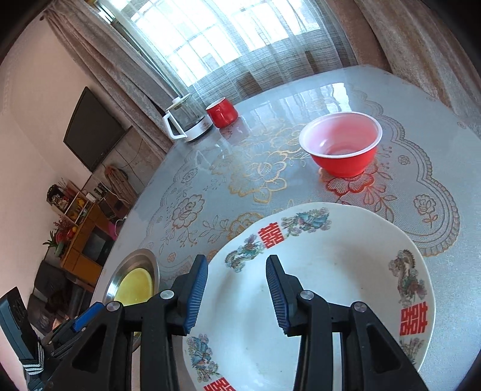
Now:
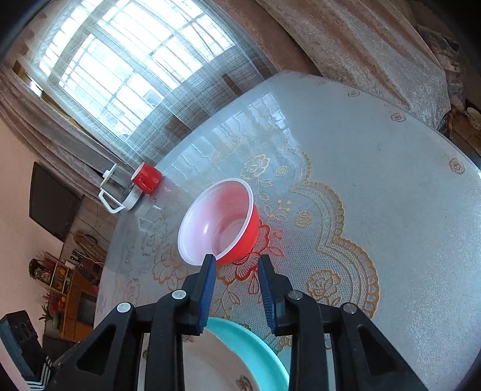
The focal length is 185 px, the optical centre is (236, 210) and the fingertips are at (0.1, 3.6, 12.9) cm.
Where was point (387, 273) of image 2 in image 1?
[462, 208]
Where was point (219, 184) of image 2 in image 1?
[341, 114]
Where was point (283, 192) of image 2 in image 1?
[385, 140]
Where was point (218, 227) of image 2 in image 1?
[329, 148]
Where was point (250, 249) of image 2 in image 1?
[362, 171]
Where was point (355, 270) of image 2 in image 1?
[444, 200]
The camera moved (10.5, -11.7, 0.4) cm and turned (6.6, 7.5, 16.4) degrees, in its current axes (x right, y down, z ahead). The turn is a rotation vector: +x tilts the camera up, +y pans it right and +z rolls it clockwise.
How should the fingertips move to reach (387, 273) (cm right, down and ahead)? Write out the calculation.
In image 1: (462, 208)
Lens distortion: too large to triangulate
Depth ≈ 11.3 cm
Right of the camera ≈ 13.2 cm
Down from the camera ≈ 5.5 cm
Offset = (right, down, depth) − fingertips = (13.2, 5.5, 11.3) − (0.1, 3.6, 12.9) = (13.1, 1.9, -1.6) cm
Would the fingertips close on that exact spot? no
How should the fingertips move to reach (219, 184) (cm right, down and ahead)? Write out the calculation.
In image 1: (341, 114)
Lens distortion: too large to triangulate
Depth ≈ 24.5 cm
Right of the camera = (x − centre x) × depth ÷ focal length = (219 − 236) × 24.5 ÷ 185 = -2.3 cm
Down from the camera = (y − centre y) × depth ÷ focal length = (184 − 210) × 24.5 ÷ 185 = -3.4 cm
Offset = (right, down, depth) − fingertips = (-2.3, -3.4, 24.5) − (0.1, 3.6, 12.9) = (-2.4, -7.0, 11.6) cm
Would the fingertips close on that exact spot? no
